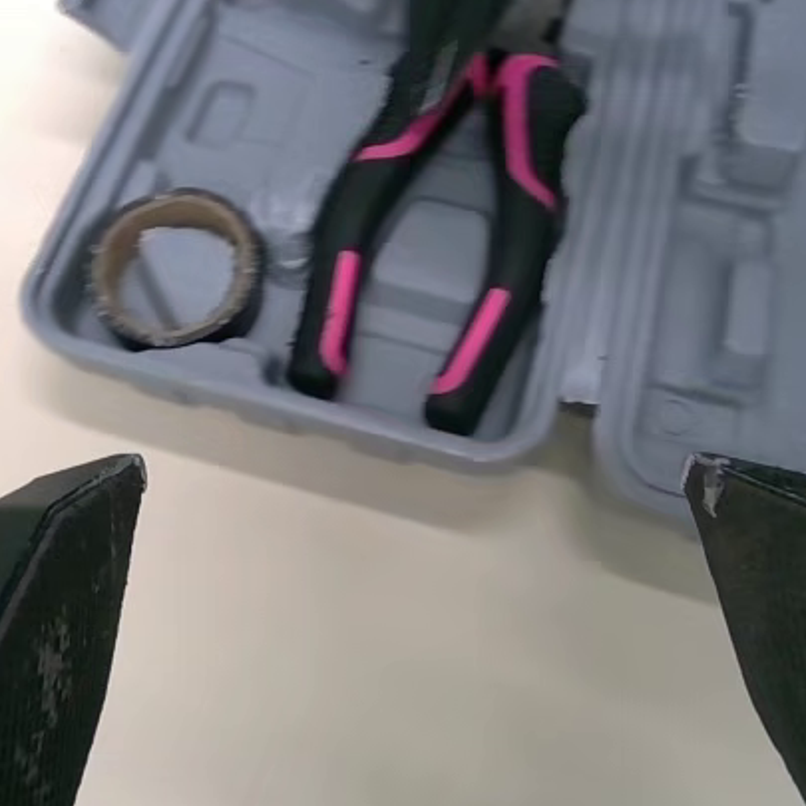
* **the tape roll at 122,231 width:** 4.0 centimetres
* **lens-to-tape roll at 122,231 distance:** 18.5 centimetres
